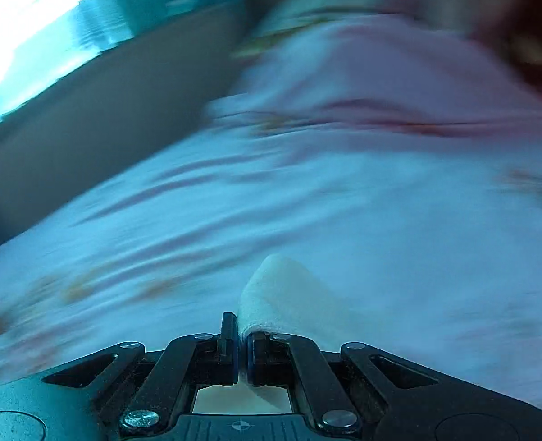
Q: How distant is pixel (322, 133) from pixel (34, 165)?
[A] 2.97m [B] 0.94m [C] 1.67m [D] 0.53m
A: [C]
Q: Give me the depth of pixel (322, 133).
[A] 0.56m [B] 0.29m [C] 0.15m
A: [A]
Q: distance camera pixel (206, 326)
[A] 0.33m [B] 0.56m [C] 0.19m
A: [A]
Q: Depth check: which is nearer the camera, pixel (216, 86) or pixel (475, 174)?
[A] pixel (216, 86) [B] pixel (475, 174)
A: [B]
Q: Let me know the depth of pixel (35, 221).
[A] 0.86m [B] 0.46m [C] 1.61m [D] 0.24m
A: [C]
